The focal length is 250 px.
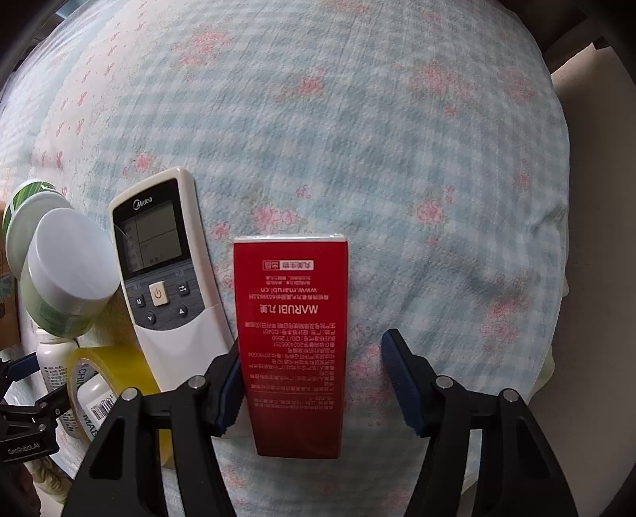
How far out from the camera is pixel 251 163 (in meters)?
0.12

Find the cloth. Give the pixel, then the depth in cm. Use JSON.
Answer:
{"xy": [357, 119], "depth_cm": 12.3}

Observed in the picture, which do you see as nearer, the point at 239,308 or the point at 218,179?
the point at 239,308

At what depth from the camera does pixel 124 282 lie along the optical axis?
0.376 feet

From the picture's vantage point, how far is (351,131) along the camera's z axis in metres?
0.12

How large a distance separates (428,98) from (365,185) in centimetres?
8.1

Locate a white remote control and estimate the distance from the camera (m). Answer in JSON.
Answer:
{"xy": [163, 278], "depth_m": 0.117}

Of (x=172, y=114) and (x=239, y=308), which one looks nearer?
(x=239, y=308)

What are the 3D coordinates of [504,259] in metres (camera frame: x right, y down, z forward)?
(0.120, -0.003, 0.127)

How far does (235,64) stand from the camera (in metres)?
0.12

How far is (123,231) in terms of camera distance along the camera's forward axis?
113 millimetres

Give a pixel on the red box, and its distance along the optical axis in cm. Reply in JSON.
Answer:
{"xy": [296, 341], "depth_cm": 8.9}

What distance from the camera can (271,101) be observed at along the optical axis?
12.2 centimetres

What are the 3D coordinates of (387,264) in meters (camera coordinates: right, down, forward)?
(0.036, 0.000, 0.129)

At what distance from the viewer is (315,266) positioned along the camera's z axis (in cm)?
8.7

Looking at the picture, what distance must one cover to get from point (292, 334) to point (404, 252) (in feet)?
0.25

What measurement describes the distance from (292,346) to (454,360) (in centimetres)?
11.0

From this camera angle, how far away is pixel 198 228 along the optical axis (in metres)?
0.12

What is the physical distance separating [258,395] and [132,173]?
0.16m
